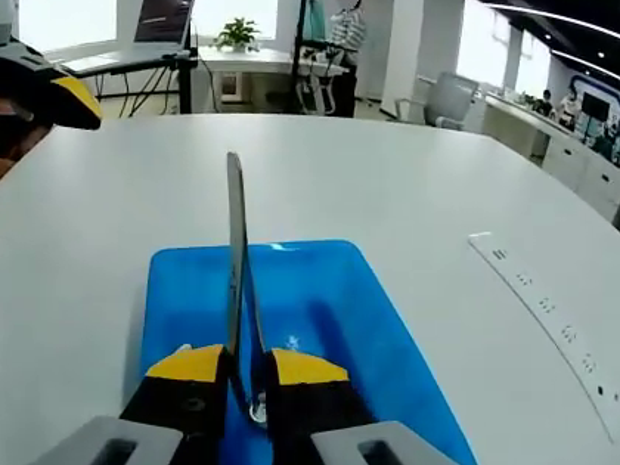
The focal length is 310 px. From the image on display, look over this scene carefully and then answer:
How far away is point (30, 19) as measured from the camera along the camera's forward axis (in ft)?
7.148

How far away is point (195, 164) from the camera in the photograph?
0.371 meters

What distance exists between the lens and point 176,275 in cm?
16.0

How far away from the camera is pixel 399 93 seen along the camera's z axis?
3850 millimetres

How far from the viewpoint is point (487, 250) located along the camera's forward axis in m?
0.312

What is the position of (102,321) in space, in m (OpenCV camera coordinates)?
(-0.131, 0.062, 0.164)

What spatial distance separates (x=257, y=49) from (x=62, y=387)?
3217mm

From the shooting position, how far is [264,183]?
354 millimetres

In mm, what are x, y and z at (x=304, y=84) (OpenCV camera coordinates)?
(-6, -1040, 2038)

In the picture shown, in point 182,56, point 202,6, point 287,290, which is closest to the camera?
point 287,290

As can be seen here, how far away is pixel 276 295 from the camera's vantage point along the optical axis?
199 millimetres

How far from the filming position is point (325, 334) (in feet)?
0.635

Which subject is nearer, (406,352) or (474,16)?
(406,352)

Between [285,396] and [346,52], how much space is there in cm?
243.7

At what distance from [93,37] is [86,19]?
30.9 centimetres

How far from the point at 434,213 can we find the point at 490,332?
17.9 cm

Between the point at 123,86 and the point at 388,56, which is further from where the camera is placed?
the point at 388,56

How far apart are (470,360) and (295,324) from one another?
0.131 m

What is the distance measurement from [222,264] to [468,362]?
184mm

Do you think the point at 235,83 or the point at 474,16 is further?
the point at 474,16

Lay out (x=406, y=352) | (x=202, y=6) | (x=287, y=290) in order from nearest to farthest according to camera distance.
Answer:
(x=406, y=352) < (x=287, y=290) < (x=202, y=6)

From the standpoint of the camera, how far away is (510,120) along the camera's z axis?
97.10 inches

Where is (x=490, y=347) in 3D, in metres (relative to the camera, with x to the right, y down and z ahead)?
(0.144, 0.090, 0.202)
